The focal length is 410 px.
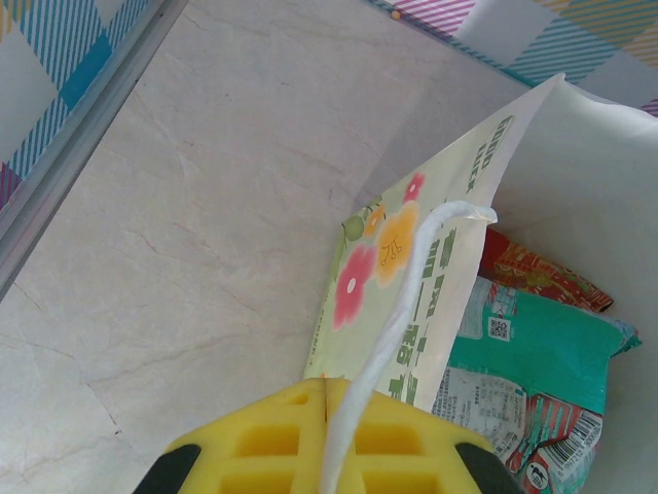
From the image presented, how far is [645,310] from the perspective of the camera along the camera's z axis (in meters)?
0.231

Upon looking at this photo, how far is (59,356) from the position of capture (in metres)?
0.327

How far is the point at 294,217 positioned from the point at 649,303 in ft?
0.937

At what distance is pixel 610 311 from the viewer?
0.249 meters

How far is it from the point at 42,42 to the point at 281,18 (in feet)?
0.799

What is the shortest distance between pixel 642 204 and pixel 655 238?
0.069 feet

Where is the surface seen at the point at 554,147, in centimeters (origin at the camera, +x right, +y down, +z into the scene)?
(12.2, -5.3, 21.1)

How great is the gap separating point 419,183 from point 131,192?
0.876 feet

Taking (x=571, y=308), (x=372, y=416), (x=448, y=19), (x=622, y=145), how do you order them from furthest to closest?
(x=448, y=19) > (x=571, y=308) > (x=622, y=145) > (x=372, y=416)

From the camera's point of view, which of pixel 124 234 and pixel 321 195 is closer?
pixel 124 234

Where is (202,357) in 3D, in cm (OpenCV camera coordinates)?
(-10.6, 9.6, 35.3)

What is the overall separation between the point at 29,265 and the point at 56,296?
0.036 metres

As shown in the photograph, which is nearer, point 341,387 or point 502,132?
point 341,387

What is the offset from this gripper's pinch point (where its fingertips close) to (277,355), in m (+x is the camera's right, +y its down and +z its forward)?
(-0.043, 0.062, 0.275)

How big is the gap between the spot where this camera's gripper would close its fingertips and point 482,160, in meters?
0.127

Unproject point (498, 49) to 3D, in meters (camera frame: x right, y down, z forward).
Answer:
(0.228, -0.259, 0.522)

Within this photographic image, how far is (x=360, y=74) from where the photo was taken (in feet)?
1.540

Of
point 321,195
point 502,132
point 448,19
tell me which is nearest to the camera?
point 502,132

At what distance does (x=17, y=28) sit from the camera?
12.48 inches

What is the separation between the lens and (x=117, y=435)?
0.323 m

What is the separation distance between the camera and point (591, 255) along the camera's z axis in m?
0.261

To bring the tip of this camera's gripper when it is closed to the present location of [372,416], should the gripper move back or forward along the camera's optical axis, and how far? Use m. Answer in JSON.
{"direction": "back", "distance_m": 0.021}

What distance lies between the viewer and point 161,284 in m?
0.360

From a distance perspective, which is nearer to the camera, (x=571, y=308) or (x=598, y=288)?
(x=571, y=308)

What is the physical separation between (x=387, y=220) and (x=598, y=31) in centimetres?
39.4

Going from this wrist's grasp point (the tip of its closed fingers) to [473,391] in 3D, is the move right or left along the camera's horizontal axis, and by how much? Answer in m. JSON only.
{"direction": "right", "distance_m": 0.082}

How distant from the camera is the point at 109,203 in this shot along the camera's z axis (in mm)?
367
